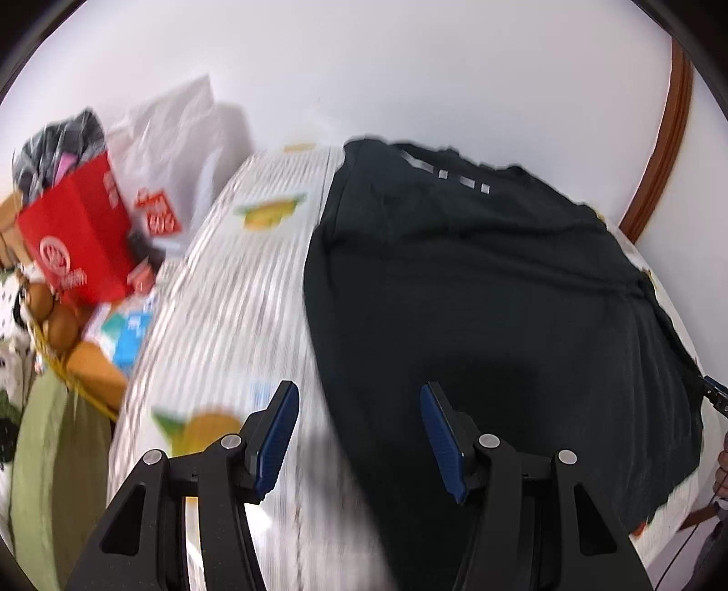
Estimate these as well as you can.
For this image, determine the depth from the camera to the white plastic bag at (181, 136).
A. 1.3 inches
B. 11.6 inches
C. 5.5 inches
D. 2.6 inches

B.

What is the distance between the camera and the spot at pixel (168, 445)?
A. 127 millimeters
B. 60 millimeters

A.

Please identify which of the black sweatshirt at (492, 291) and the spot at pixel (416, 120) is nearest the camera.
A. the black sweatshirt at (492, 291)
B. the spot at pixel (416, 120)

A.

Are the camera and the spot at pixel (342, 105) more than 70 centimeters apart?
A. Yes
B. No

B.

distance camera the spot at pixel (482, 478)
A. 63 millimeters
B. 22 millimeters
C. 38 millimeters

A.

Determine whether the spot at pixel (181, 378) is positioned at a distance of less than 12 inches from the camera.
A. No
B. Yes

B.

